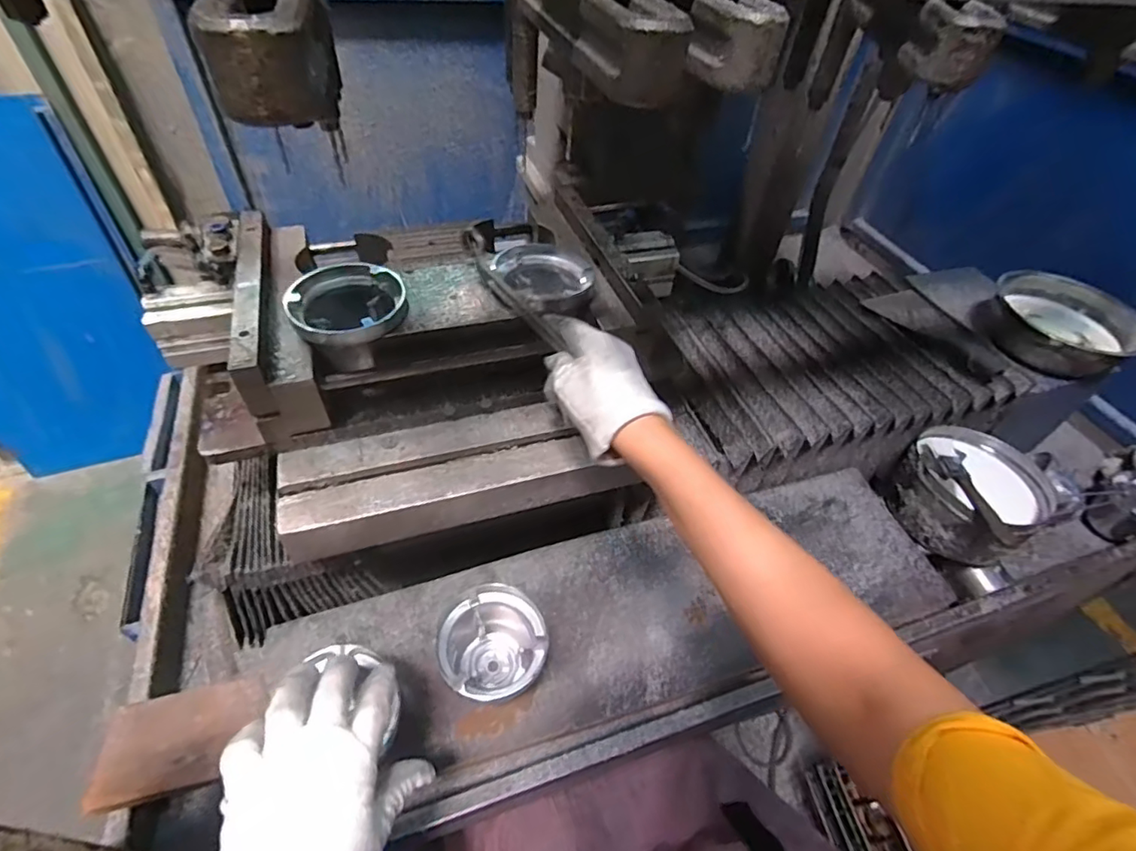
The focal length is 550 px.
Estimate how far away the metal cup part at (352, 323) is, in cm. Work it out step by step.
Opposite edges: (283, 310), (409, 310)
True span ≈ 10.8 cm
Apparent span = 409 - 283 = 126 px
Depth = focal length · true span / apparent span = 550 · 10.8 / 126 = 47.1 cm
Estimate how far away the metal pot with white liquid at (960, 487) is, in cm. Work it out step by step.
Opposite edges: (914, 440), (1020, 545)
True span ≈ 18.4 cm
Apparent span = √((1020 - 914)² + (545 - 440)²) = 149 px
Depth = focal length · true span / apparent span = 550 · 18.4 / 149 = 67.9 cm
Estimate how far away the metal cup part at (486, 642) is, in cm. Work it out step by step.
Opposite edges: (491, 583), (491, 702)
True span ≈ 10.6 cm
Apparent span = 702 - 583 = 119 px
Depth = focal length · true span / apparent span = 550 · 10.6 / 119 = 49.0 cm
